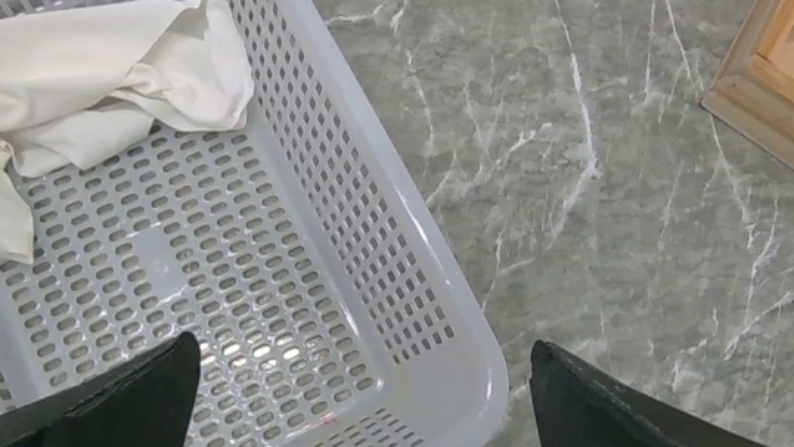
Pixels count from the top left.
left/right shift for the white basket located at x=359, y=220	Left by 1.1 cm.
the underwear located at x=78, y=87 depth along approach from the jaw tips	22.1 cm.
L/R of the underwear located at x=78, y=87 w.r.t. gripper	Left.
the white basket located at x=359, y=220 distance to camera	32.4 cm.
